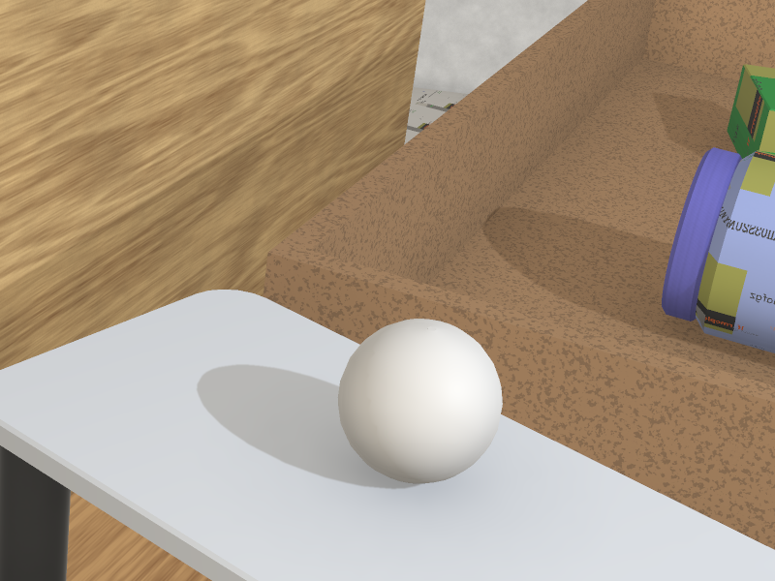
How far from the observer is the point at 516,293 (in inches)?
26.32

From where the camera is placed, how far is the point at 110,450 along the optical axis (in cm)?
39.1

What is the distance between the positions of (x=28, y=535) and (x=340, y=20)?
2.352 feet

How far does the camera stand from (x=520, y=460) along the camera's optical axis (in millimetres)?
414

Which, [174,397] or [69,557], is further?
[69,557]

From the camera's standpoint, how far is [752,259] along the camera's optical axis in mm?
606

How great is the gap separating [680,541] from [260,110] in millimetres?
643

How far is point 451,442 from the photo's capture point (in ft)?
1.230

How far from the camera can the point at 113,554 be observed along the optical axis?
1.533ft

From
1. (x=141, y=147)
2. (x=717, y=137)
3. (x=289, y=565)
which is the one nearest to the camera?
(x=289, y=565)

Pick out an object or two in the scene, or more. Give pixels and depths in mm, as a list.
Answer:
- jar [727, 250]: 609 mm

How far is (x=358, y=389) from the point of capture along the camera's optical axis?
0.379 meters

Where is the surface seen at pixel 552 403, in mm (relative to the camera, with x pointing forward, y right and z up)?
(484, 53, -36)

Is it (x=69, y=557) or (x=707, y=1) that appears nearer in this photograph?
(x=69, y=557)

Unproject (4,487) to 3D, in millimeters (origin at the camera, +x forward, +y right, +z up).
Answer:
(406, -103, -53)

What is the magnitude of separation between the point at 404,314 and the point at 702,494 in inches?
4.37

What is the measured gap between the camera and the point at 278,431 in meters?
0.411

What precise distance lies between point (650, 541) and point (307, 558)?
91 millimetres
